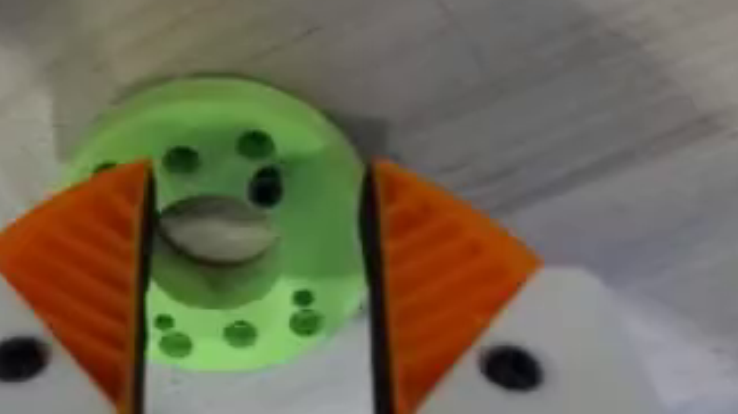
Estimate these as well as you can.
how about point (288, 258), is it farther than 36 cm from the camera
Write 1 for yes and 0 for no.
0
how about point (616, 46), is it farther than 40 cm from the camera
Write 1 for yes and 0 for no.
0
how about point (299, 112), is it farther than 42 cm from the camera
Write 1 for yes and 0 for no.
0
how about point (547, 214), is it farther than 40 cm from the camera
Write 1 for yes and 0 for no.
0
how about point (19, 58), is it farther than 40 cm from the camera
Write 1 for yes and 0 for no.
0
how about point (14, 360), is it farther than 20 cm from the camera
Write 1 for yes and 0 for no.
0
